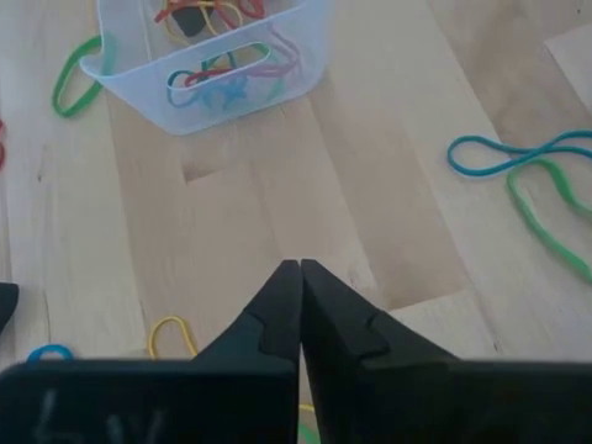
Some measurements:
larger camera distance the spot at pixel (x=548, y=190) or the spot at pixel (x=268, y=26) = the spot at pixel (x=548, y=190)
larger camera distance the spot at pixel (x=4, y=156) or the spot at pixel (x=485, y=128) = the spot at pixel (x=4, y=156)
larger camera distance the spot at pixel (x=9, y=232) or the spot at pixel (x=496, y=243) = the spot at pixel (x=9, y=232)
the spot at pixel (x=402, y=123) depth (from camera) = 25 centimetres
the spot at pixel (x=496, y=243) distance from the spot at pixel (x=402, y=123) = 9 centimetres
